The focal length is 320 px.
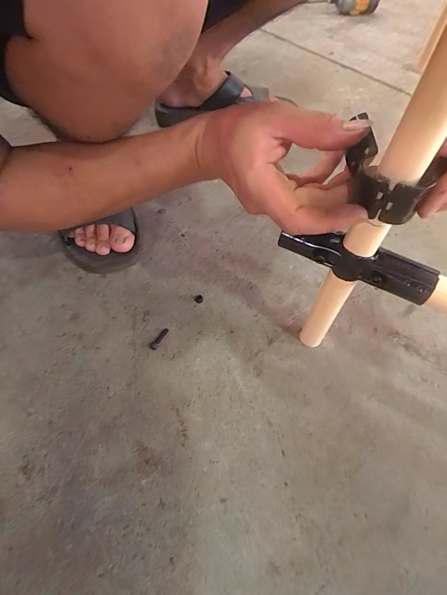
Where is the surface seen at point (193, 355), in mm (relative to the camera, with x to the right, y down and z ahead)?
(-37, 71, 395)

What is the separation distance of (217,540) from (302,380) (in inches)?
7.22

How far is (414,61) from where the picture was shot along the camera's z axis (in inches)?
31.60

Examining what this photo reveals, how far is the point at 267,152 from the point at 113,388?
0.300 metres

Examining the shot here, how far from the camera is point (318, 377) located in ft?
1.270

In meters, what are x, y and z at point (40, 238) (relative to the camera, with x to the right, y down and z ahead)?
(-0.279, -0.090, 0.488)

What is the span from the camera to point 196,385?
378 millimetres

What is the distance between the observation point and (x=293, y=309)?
432 millimetres

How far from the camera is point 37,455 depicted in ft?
1.129

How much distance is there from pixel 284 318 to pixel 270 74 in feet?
2.184

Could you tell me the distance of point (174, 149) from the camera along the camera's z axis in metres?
0.283

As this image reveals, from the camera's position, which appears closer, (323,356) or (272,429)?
(272,429)

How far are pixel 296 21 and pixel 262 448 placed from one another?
1.151m

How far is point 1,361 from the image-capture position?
15.36 inches

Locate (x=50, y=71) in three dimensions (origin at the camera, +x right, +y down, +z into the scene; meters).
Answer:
(-0.112, -0.147, 0.209)

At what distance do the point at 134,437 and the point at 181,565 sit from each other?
0.123 metres

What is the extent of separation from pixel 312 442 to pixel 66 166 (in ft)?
1.222

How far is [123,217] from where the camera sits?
45.7cm

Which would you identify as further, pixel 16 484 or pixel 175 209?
pixel 175 209

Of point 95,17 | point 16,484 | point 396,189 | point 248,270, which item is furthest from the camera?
point 248,270

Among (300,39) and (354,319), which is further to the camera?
(300,39)

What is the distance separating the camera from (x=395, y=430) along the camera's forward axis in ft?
1.185

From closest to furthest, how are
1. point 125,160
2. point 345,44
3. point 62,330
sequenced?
point 125,160 → point 62,330 → point 345,44
